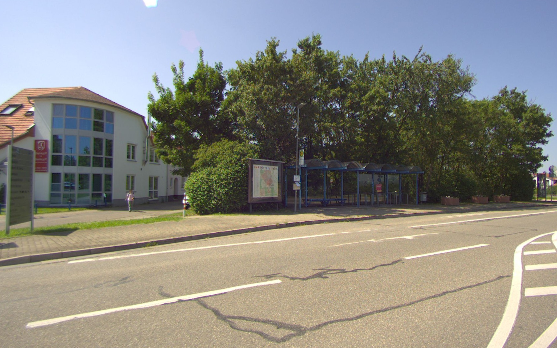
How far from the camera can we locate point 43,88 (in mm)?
28390

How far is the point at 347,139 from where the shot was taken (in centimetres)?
2041

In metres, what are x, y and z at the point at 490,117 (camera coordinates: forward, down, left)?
(30.06, -5.43, -21.11)

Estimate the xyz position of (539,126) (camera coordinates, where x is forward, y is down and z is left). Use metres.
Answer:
(28.24, -4.29, -24.55)

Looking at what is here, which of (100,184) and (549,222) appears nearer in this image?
(549,222)

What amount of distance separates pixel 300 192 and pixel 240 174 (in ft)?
18.9

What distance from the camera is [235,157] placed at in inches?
572

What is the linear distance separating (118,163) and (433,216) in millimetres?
25110

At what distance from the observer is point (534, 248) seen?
661 cm

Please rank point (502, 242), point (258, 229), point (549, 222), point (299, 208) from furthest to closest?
point (299, 208) → point (549, 222) → point (258, 229) → point (502, 242)

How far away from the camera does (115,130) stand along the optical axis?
26503 mm

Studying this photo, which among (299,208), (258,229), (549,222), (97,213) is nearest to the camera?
(258,229)

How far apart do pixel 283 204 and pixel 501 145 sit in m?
21.6

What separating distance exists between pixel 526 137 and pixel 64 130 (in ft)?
141

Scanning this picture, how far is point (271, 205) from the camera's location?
16163 mm

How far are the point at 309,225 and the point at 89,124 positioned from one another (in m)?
21.7

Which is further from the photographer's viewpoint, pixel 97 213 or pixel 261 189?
pixel 97 213

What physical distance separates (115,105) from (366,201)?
21.9 meters

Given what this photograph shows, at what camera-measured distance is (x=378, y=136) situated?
2234cm

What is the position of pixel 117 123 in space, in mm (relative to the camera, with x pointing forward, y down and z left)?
(26792, -4269, 14092)

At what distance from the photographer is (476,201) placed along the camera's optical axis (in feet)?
76.3

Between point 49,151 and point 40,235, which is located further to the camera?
point 49,151

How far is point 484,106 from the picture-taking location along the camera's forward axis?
30.6m
